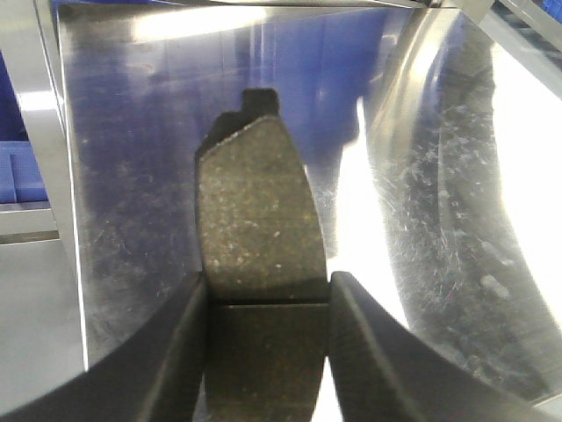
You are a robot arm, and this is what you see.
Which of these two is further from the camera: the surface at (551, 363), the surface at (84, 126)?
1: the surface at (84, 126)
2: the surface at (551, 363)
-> 1: the surface at (84, 126)
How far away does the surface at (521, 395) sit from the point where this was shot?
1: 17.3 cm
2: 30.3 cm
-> 2: 30.3 cm
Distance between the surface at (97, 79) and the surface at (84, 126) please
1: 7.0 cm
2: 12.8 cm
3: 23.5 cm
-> 1: 7.0 cm
